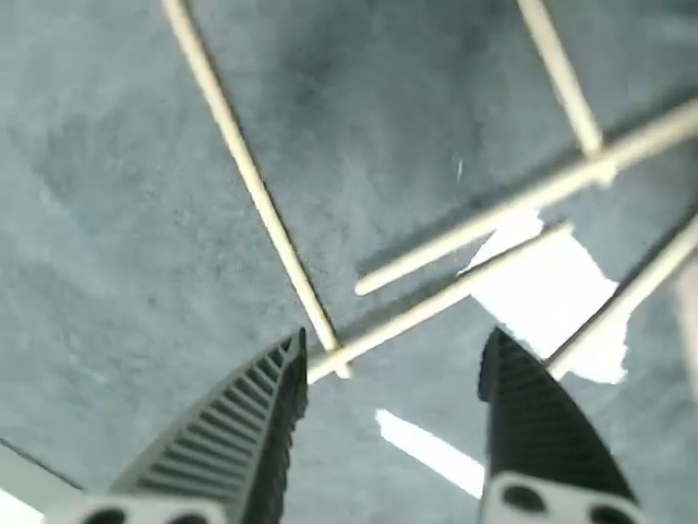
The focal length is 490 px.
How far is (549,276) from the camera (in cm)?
17.2

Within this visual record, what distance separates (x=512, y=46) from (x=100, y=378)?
24.1 centimetres

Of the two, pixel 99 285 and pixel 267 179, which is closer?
pixel 267 179

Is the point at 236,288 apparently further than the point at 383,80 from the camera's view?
Yes

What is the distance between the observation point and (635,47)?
14.1 cm

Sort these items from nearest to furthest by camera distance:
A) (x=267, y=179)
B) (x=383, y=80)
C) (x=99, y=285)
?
(x=383, y=80) → (x=267, y=179) → (x=99, y=285)

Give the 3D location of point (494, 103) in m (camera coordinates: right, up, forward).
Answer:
(0.047, 0.050, 0.156)

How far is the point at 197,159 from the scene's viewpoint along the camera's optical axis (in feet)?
0.624

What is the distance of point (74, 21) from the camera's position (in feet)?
0.593

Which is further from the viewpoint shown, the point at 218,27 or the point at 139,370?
the point at 139,370

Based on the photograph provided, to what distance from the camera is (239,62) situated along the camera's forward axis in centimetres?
17.1

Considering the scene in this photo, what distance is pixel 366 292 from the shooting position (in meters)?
0.194

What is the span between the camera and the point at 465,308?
18.5 centimetres

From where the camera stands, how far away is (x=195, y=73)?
17.6cm

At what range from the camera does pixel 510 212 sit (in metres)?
0.167

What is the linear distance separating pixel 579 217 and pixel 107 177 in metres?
0.181

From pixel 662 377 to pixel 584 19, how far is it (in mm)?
123

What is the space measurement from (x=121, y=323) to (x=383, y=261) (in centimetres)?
13.4

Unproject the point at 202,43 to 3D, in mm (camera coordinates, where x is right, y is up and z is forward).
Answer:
(-50, 76, 172)

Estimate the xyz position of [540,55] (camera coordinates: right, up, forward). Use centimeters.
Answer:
(5.8, 6.2, 14.8)

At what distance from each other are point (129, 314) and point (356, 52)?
157mm

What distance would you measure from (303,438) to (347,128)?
0.481 feet

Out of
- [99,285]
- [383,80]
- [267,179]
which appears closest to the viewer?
[383,80]
